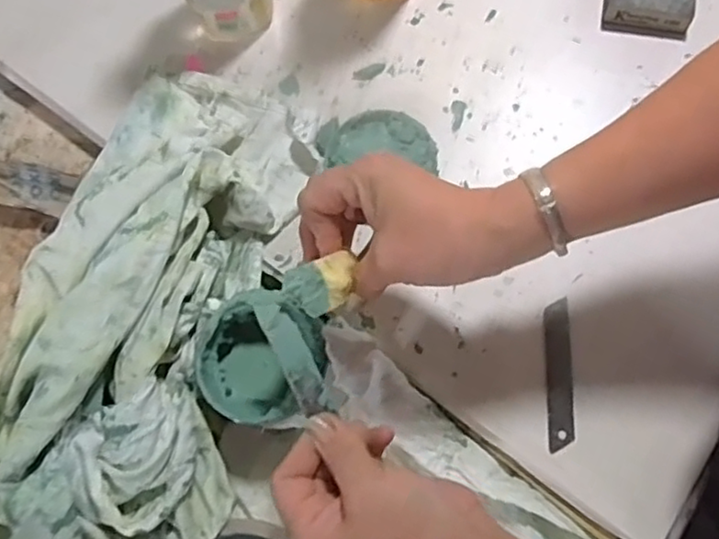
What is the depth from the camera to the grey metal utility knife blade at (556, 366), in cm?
44.4
